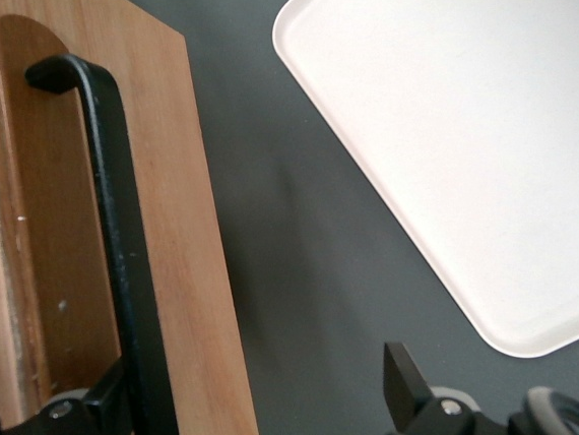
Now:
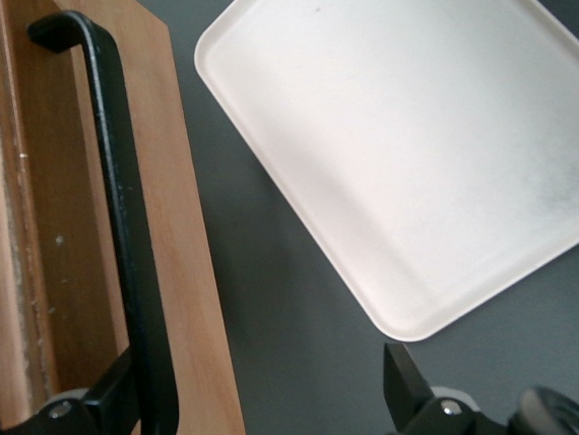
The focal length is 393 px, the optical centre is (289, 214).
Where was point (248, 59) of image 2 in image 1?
[334, 35]
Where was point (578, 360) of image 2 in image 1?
out of view
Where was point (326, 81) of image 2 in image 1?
[427, 59]
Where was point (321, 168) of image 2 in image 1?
[419, 158]
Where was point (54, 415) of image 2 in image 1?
on the gripper
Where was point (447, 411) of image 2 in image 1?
on the gripper
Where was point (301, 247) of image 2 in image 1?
[393, 246]
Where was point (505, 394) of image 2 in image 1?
out of view
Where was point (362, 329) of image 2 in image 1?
[463, 340]
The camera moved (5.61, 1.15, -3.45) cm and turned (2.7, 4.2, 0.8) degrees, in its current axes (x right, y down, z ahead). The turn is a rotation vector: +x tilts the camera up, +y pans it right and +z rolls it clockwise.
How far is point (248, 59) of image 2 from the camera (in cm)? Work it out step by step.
Match in image 1: (334, 35)
Lens distortion: small
Without the rotation = (334, 35) rotated by (-2.7, -4.2, -0.8) degrees = (302, 57)
Disparity in x = 302 - 248 = 54 px
Pixels from centre = 302 - 289 = 13 px
Depth = (focal length × move right - pixels from centre × move ahead) / disparity = (393 × 5.61 - 13 × (-3.45)) / 54 = (2204.73 - (-44.85)) / 54 = 2249.58 / 54 = 41.7 cm
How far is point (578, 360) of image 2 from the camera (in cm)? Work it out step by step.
Match in image 1: out of view, so can't triangulate
Estimated depth ≈ 31.0 cm
